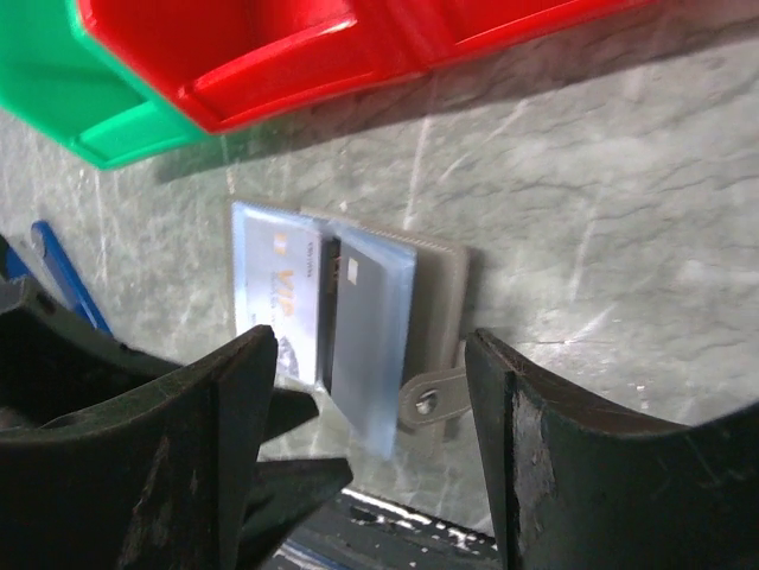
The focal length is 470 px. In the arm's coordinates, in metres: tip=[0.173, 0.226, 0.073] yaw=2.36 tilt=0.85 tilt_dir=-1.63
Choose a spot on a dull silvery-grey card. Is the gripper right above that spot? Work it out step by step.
Dull silvery-grey card: at (278, 244)
Going straight down, the gripper lands at: (471, 288)
Offset right in the picture ≈ -0.105 m
Offset up in the picture ≈ 0.008 m
Picture right, in the arm's axes = (cos(yaw), sin(yaw)) = (cos(2.36), sin(2.36)) = (-0.710, 0.704)
Picture up, in the arm's axes = (-sin(yaw), cos(yaw)) = (-0.704, -0.710)
Move = offset right × picture right + offset up × picture up = -0.105 × (-0.710, 0.704) + 0.008 × (-0.704, -0.710) = (0.069, -0.080) m
New position = tip + move = (0.173, 0.226) + (0.069, -0.080) = (0.242, 0.146) m
Length of the move = √(0.069² + (-0.080)²) = 0.106 m
Lined up (within 0.02 m)? 0.106 ≥ 0.02, so no
